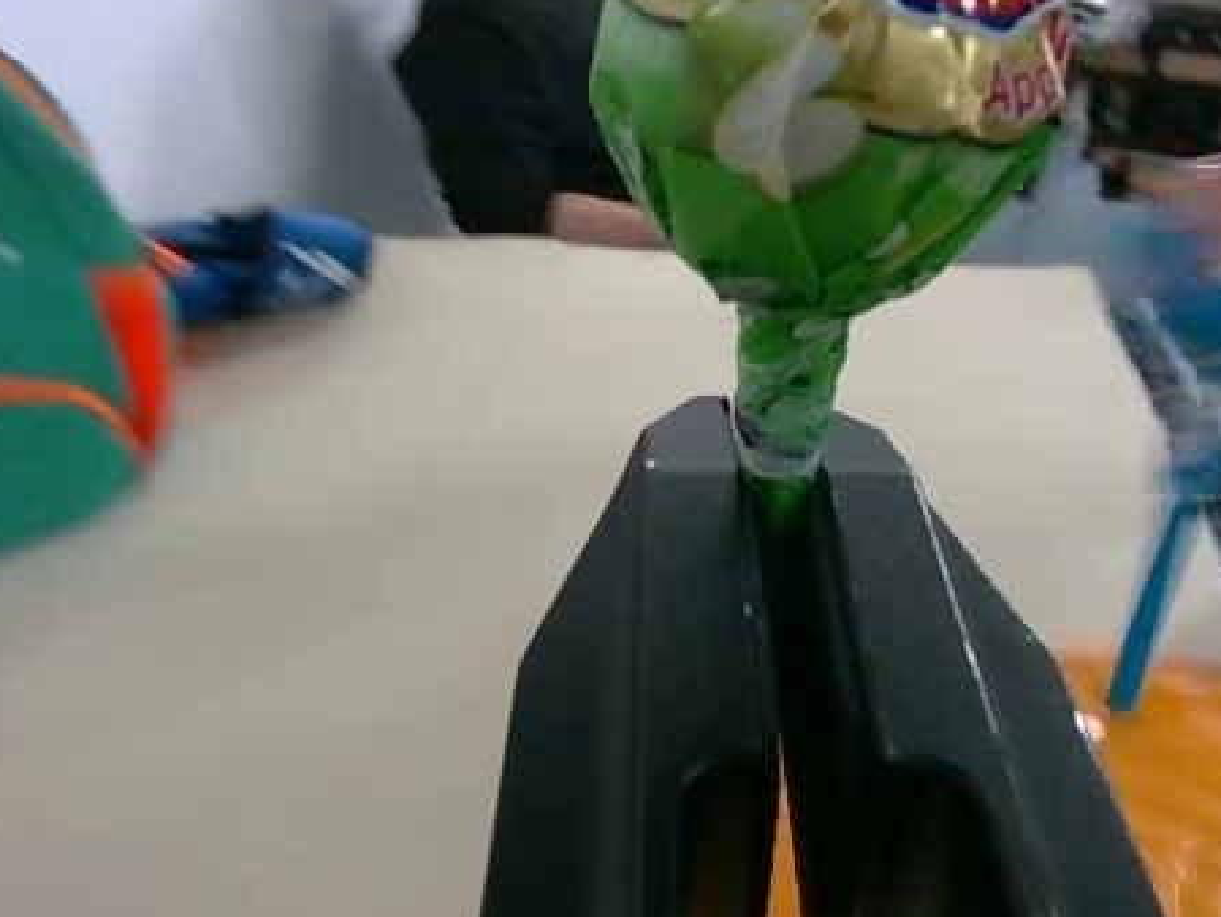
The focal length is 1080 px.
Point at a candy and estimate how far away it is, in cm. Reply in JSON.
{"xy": [828, 77], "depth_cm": 6.7}
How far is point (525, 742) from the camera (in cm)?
6.2
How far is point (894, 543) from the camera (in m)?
0.072
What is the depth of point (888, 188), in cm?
6.8
